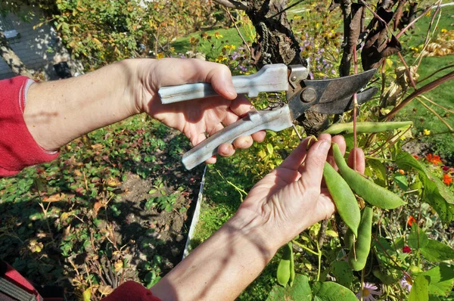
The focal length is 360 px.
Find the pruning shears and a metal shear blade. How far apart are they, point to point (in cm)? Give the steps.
Pruning shears: pixel (276, 116), depth ≈ 35.3 cm
Metal shear blade: pixel (329, 94), depth ≈ 34.3 cm
Offset in the image plane ≈ 5.3 cm
Depth offset = 35.3 - 34.3 = 1.0 cm
Distance = sqrt(offset in the image plane^2 + depth offset^2) = sqrt(5.3^2 + 1.0^2) = 5.4 cm
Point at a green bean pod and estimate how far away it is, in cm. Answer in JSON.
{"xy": [367, 127], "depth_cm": 30.6}
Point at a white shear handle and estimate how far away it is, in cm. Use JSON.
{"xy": [240, 85], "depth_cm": 35.0}
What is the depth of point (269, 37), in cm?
35.5
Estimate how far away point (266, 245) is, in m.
0.34
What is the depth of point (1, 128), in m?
0.37
